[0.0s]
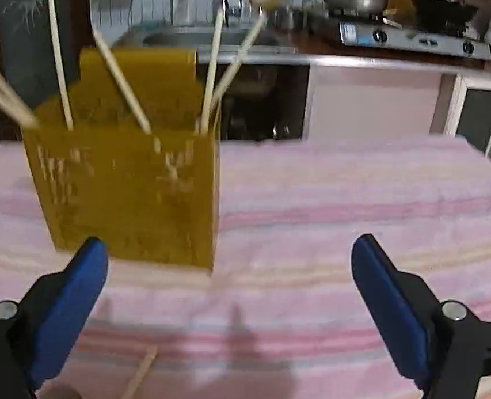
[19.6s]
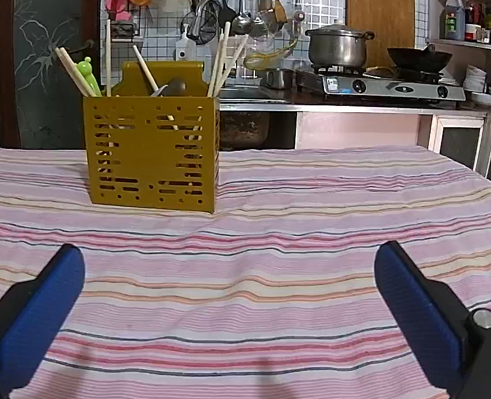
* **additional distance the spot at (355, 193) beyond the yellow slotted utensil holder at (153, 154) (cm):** 6.3
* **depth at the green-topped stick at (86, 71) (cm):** 34.5
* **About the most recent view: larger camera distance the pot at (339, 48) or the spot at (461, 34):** spot at (461, 34)
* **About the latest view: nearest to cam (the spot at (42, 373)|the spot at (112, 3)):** spot at (42, 373)
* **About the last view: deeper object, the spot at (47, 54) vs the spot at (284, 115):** spot at (47, 54)
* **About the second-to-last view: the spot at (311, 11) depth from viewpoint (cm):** 124.1
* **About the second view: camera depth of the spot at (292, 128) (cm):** 120.3
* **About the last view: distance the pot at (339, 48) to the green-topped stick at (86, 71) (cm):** 114.1
